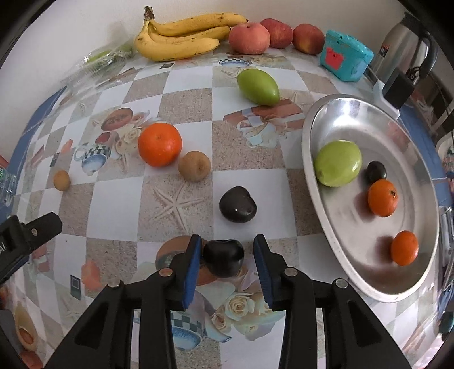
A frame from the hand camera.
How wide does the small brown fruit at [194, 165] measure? 2.6 centimetres
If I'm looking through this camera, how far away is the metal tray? Close to 12.7 centimetres.
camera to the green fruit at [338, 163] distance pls That's 11.9 centimetres.
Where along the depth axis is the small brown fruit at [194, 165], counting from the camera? Roughly 13.5 centimetres.
